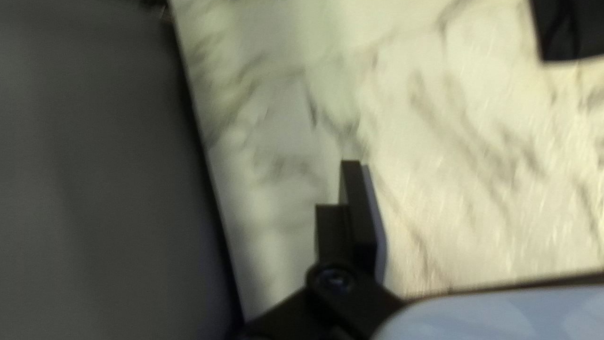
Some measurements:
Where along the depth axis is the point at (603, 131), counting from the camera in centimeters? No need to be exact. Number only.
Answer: 56
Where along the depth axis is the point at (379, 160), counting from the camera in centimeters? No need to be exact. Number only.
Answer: 63
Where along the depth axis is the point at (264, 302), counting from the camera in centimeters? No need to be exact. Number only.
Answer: 70
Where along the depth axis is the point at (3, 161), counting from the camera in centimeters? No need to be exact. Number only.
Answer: 42
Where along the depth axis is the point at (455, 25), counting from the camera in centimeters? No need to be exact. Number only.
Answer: 59
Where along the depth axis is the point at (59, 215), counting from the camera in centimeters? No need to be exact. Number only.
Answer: 47
